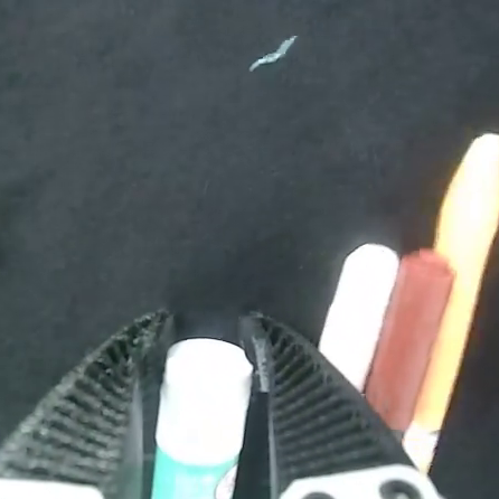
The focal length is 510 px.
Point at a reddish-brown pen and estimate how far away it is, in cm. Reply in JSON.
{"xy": [408, 337], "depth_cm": 12.2}
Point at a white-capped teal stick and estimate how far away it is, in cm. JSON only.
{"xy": [201, 392], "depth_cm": 12.0}
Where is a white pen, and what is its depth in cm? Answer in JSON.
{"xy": [358, 303], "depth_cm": 12.5}
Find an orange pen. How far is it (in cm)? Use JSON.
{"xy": [464, 214], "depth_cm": 11.9}
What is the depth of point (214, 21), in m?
0.110
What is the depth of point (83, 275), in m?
0.125
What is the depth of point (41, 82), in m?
0.114
